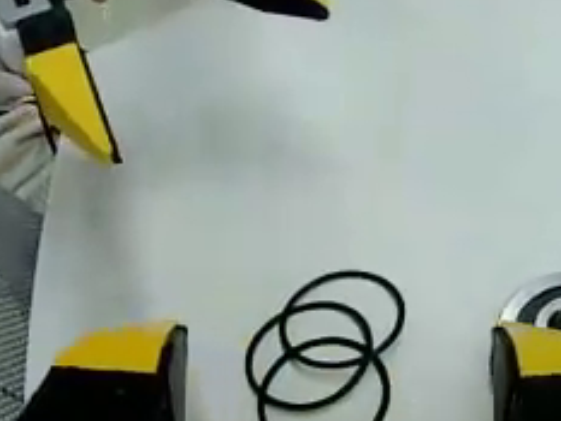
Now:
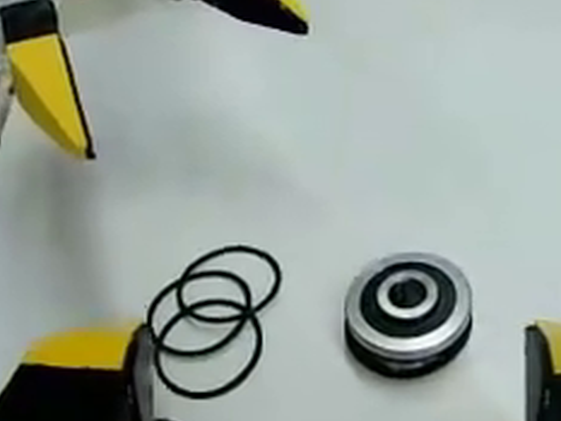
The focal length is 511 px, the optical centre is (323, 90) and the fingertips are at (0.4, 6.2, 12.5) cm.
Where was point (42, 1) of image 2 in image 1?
[57, 11]
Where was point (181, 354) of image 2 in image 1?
[291, 408]
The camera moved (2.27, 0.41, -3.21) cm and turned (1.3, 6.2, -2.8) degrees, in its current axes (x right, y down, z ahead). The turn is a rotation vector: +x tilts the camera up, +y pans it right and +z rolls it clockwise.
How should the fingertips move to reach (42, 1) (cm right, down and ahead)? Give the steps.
Match in image 1: (57, 11)
Lens distortion: too large to triangulate
Estimated depth ~ 18.1 cm
Right of the camera ~ -11.3 cm
Down from the camera ~ -3.6 cm
Offset = (right, down, depth) - fingertips = (-11.3, -3.6, 18.1) - (0.4, 6.2, 12.5) = (-11.7, -9.8, 5.6) cm
If I closed now, would that point be between the fingertips? no
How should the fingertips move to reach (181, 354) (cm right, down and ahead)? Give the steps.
Match in image 1: (291, 408)
Lens distortion: too large to triangulate
Estimated depth ~ 16.5 cm
Right of the camera ~ -5.2 cm
Down from the camera ~ 9.7 cm
Offset = (right, down, depth) - fingertips = (-5.2, 9.7, 16.5) - (0.4, 6.2, 12.5) = (-5.6, 3.5, 4.0) cm
If I closed now, would that point be between the fingertips? no
